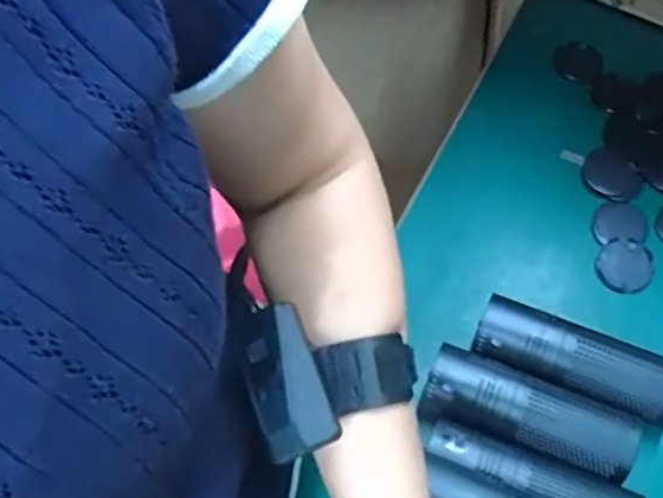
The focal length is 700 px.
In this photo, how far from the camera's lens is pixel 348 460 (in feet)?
1.12

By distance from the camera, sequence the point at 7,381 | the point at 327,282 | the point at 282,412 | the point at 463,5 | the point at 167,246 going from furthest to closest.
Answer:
the point at 463,5 → the point at 327,282 → the point at 282,412 → the point at 167,246 → the point at 7,381

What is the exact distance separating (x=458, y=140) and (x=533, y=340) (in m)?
0.22

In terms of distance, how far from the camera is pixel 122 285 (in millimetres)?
199

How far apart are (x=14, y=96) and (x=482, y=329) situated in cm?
42.2

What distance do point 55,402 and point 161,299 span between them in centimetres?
3.8

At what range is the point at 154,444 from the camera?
0.21m

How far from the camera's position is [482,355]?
533 millimetres

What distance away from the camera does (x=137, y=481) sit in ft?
0.71

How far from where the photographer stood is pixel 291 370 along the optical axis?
0.32 m

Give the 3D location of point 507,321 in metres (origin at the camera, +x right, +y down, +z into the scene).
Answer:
(0.140, 0.058, 0.535)

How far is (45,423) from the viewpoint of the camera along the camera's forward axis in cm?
18.9

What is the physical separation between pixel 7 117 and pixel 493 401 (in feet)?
1.35

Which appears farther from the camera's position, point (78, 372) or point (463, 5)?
point (463, 5)

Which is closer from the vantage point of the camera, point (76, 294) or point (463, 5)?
point (76, 294)

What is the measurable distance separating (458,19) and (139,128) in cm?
135.7

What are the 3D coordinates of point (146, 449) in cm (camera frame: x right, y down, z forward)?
(-5.2, 5.8, 21.1)

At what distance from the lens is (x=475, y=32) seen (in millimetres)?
1407

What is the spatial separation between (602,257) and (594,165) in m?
0.10

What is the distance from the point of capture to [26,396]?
0.607 feet

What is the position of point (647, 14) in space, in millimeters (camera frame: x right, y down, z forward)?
(339, -251, 706)

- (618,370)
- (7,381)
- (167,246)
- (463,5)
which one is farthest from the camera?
(463,5)
